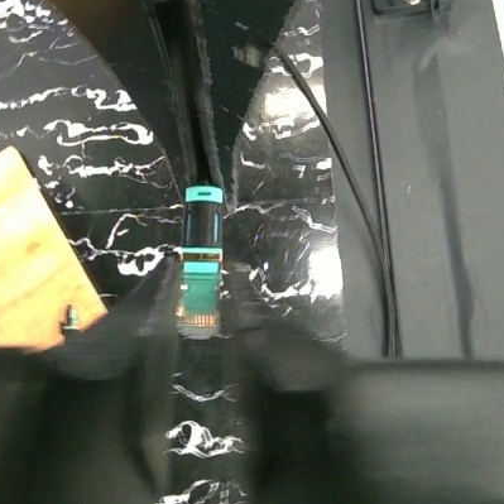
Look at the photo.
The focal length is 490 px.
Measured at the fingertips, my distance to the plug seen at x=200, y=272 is 12 mm.
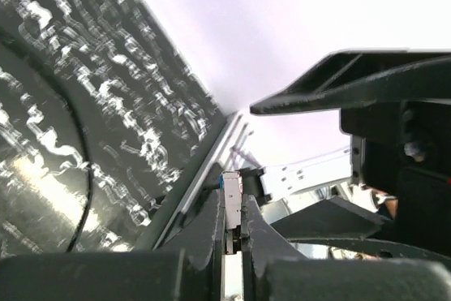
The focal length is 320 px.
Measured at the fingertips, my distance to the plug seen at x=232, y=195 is 8 mm.
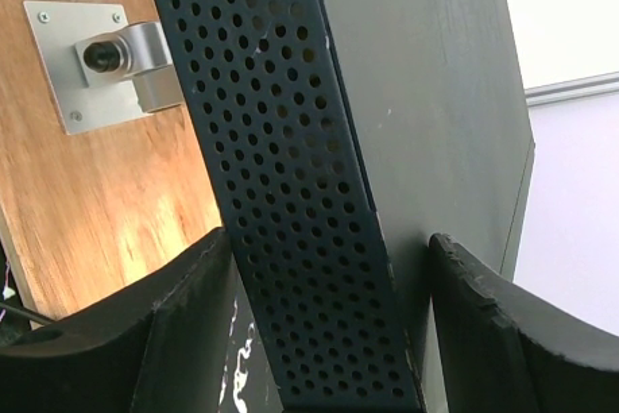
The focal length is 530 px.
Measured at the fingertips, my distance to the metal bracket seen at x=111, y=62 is 311 mm.
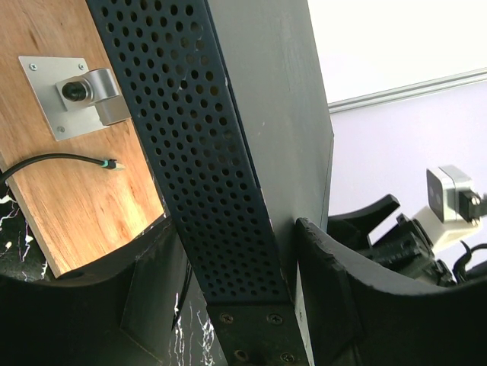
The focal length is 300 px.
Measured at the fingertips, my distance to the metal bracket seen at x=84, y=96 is 310 mm.
